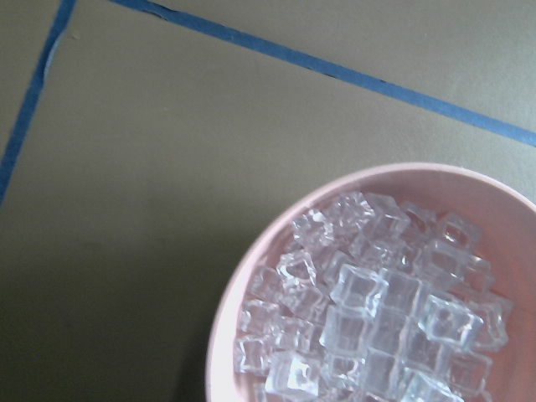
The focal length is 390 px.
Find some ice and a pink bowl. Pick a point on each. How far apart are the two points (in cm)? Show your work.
Ice: at (293, 378), depth ≈ 22.6 cm
Pink bowl: at (440, 188), depth ≈ 22.7 cm
Difference in the image plane ≈ 14.1 cm
Depth difference = 22.7 - 22.6 = 0.1 cm
Straight-line distance = √(difference in the image plane² + depth difference²) = √(14.1² + 0.1²) = 14.1 cm
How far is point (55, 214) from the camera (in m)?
0.263
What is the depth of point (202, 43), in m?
0.272
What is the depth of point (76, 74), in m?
0.264
